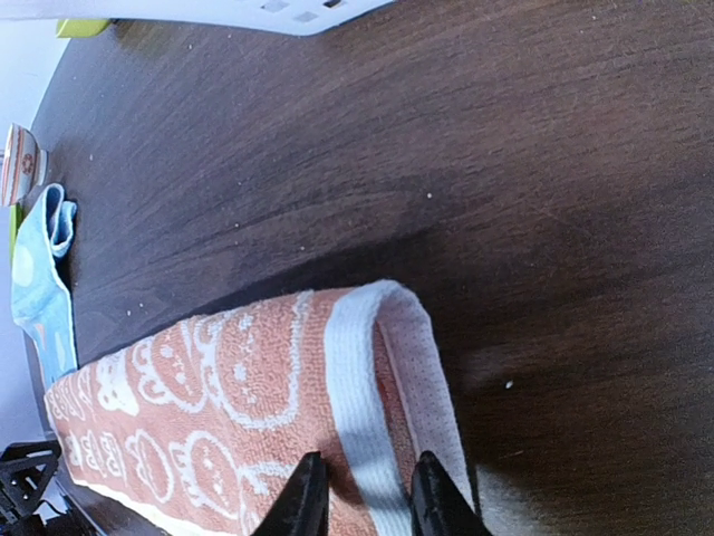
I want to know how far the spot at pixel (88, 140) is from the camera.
It's about 25.9 cm away.

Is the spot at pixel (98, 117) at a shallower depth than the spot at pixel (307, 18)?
No

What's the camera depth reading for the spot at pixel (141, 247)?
Its depth is about 19.2 cm.

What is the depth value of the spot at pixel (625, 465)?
About 7.2 cm from the camera.

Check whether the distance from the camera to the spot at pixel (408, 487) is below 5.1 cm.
No

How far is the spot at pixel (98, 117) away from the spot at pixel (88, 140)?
Approximately 2.6 cm.

